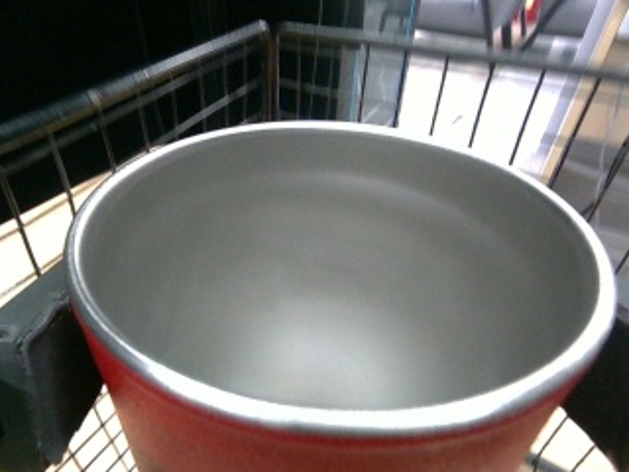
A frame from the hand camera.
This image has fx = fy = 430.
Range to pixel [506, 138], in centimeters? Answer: 196.5 cm
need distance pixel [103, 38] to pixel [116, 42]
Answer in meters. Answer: 0.036 m
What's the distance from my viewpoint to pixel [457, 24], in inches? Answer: 106.9 in
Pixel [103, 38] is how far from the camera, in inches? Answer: 38.8 in
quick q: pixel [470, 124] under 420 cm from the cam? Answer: yes
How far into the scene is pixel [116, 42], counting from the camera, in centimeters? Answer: 101.5 cm
